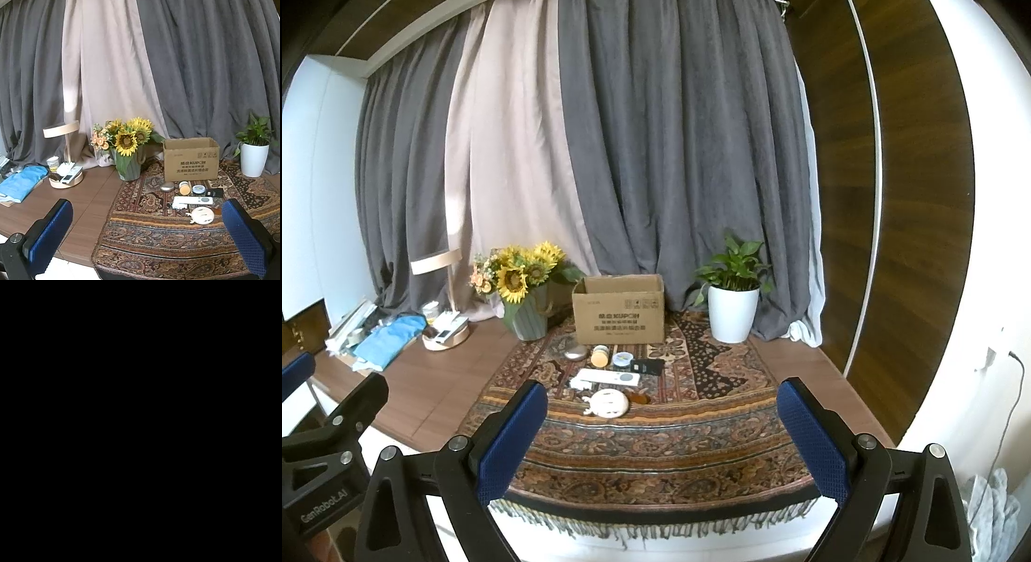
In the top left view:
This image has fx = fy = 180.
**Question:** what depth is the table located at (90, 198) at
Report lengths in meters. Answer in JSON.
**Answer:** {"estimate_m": 0.683}

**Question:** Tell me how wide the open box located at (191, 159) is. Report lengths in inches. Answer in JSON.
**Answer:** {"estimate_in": 9.2}

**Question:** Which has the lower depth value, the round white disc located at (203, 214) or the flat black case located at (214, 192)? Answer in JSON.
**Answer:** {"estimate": "round white disc"}

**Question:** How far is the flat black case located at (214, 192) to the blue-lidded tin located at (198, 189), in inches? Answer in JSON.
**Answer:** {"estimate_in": 2.5}

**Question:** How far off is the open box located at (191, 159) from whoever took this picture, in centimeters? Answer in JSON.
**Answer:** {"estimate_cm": 71.7}

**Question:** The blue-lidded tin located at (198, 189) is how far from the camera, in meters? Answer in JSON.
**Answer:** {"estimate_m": 0.655}

